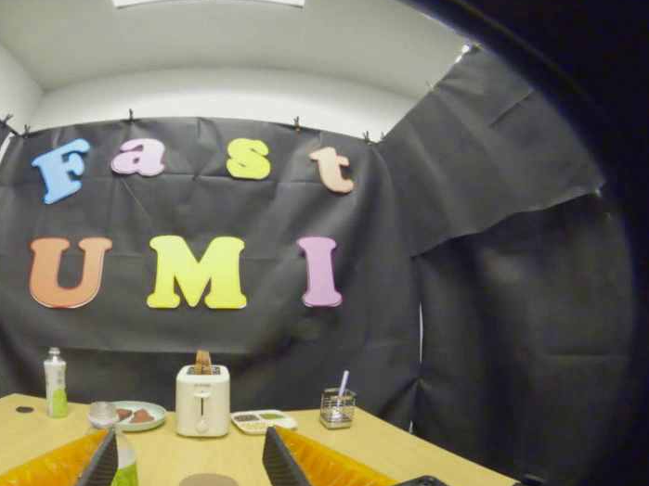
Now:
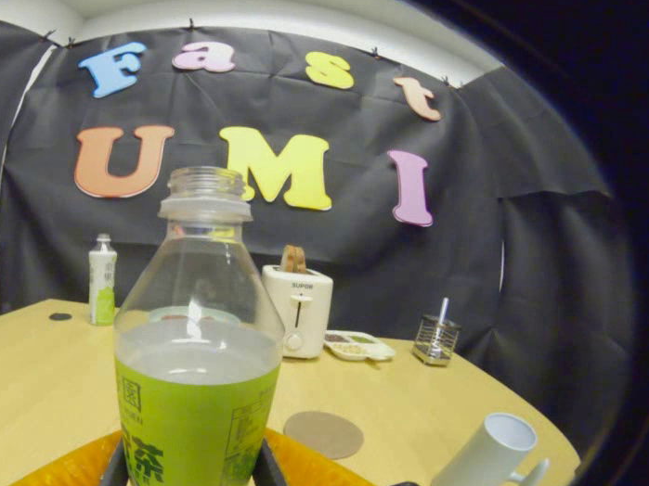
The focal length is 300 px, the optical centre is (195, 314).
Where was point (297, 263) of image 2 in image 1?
[204, 365]
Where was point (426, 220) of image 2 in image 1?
[335, 299]
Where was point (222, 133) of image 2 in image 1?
[152, 243]
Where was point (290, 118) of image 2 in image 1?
[210, 221]
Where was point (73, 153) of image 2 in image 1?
[28, 263]
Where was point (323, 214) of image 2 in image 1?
[239, 312]
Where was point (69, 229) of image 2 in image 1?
[27, 335]
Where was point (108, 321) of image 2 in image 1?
[63, 414]
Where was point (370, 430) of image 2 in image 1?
[247, 483]
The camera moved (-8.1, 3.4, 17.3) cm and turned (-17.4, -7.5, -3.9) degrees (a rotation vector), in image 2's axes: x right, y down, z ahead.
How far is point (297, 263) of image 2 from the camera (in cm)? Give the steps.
In image 1: (204, 365)
Lens distortion: too large to triangulate
Estimated depth: about 54.2 cm
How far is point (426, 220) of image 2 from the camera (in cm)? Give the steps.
In image 1: (335, 299)
Lens distortion: too large to triangulate
Estimated depth: about 67.1 cm
